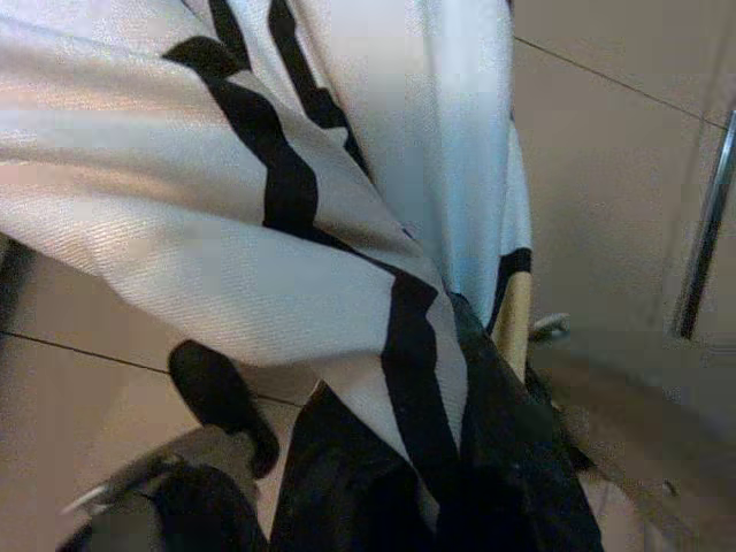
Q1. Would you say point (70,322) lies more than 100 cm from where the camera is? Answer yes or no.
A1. no

